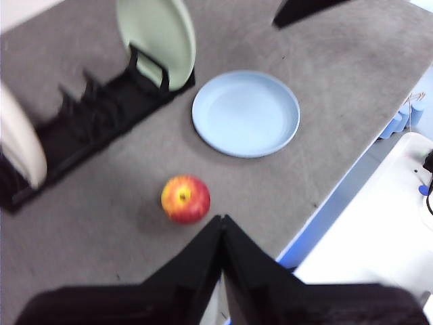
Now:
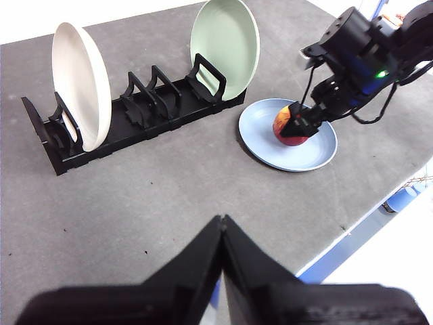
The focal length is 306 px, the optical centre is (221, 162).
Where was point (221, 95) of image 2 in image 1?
[167, 85]
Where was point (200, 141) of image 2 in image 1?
[155, 141]
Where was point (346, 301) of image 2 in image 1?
on the gripper
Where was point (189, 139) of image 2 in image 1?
[143, 141]
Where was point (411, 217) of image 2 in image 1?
[384, 177]
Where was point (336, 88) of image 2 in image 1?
moved
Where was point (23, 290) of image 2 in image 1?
out of view
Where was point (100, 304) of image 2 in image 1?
on the gripper
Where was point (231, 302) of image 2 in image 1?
on the gripper
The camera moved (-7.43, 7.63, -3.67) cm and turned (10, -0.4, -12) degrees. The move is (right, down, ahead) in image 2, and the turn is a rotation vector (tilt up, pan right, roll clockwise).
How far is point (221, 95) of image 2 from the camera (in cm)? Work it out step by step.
Match in image 1: (167, 85)
Lens distortion: small
With the camera's turn undone = (167, 85) rotated by (-10, 0.4, 12) degrees = (182, 131)
Disparity in x = 182 - 221 = -39 px
Pixels from centre = 182 - 221 = -39 px
Depth = (focal length * move right - pixels from centre * move ahead) / disparity = (306 * (-7.43) - (-39) * (-3.67)) / (-39) = (-2273.58 - 143.13) / (-39) = -2416.71 / (-39) = 62.0 cm
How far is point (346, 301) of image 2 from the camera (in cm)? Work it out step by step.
Match in image 1: it moves with the camera, so can't triangulate
Depth by eye ~ 5.3 cm
